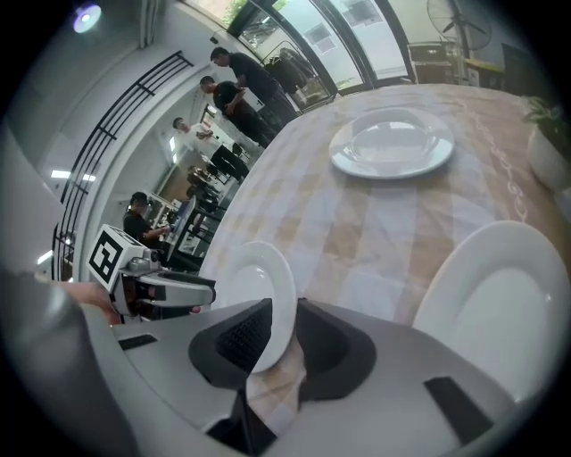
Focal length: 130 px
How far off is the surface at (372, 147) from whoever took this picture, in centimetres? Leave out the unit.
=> 13.2
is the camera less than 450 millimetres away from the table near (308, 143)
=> yes
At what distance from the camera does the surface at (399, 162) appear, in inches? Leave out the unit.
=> 4.0
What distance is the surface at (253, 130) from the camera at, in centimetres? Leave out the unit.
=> 173.6
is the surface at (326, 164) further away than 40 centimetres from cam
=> no
